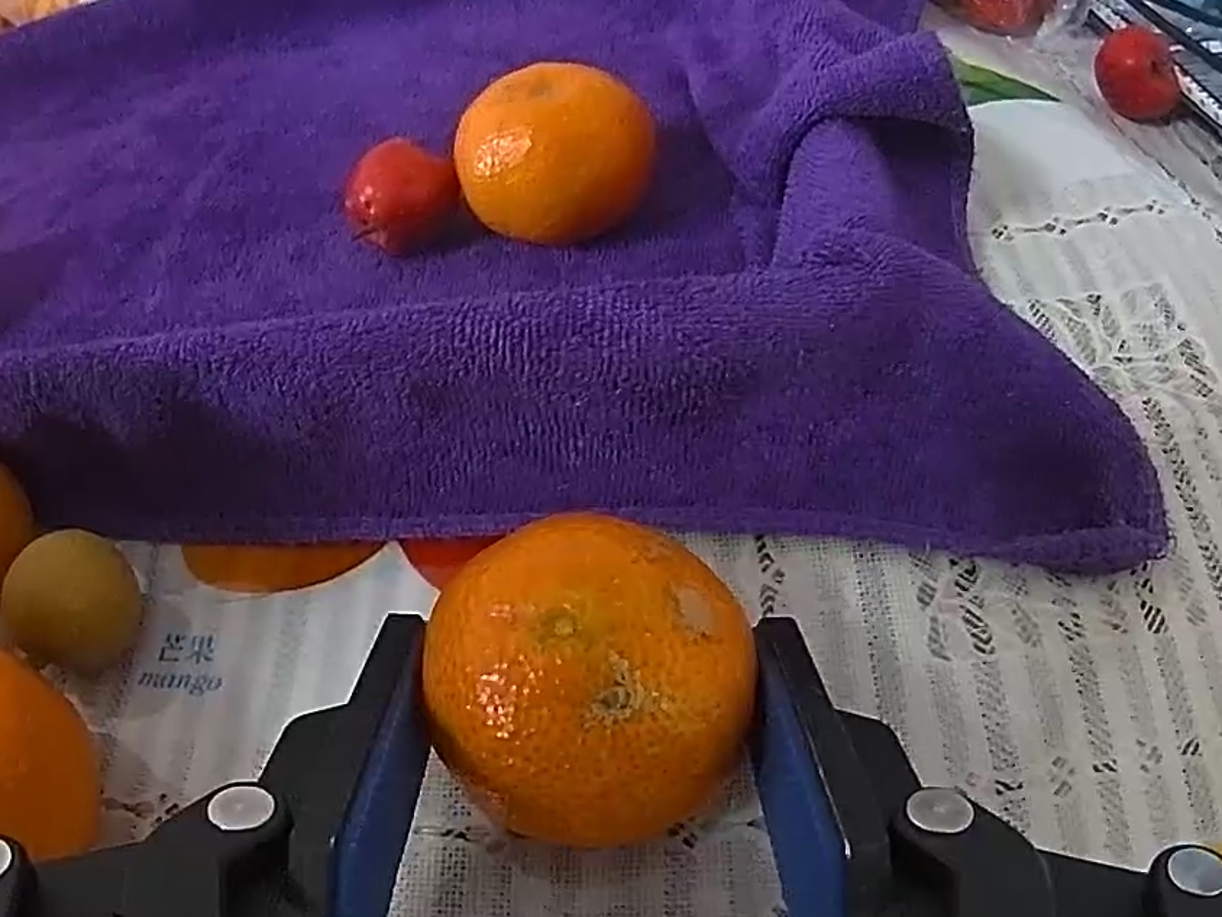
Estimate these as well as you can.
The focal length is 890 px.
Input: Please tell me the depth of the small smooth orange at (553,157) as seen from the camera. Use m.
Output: 0.168 m
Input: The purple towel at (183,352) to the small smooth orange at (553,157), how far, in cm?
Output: 7.9 cm
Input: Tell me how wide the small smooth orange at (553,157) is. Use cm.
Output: 4.1 cm
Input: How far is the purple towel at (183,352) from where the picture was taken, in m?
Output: 0.131 m
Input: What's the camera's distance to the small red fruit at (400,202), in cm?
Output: 17.8 cm
